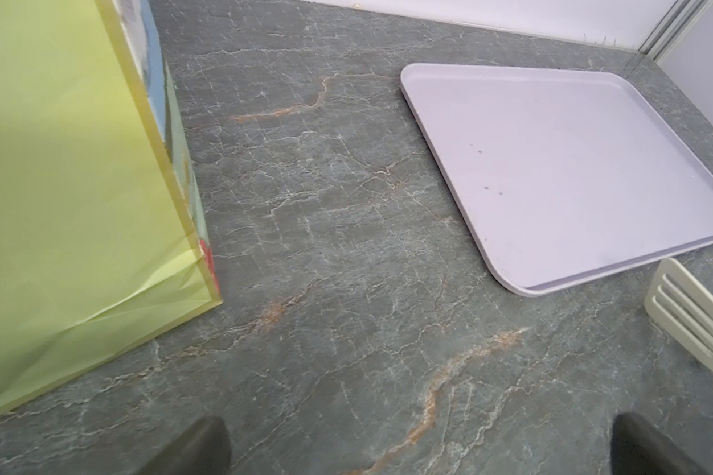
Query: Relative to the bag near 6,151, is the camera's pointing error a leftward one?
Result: no
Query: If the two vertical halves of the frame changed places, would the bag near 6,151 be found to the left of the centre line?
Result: no
